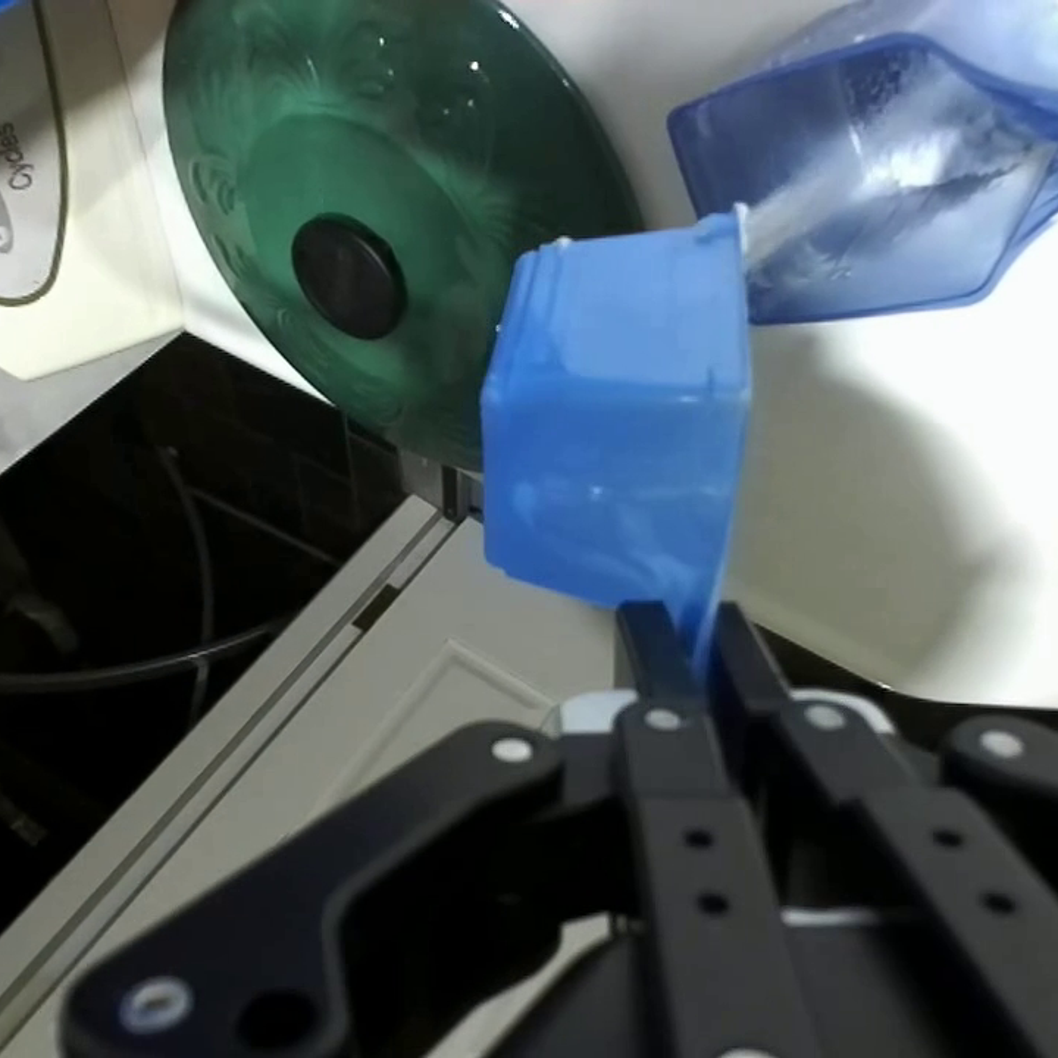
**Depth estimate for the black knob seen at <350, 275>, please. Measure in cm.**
About 42.6 cm.

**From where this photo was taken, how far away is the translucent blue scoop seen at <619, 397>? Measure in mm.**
About 156 mm.

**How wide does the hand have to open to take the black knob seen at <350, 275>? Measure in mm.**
About 54 mm.

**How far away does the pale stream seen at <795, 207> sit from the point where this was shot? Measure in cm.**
About 26.6 cm.

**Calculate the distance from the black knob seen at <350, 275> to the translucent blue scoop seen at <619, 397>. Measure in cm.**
About 29.2 cm.

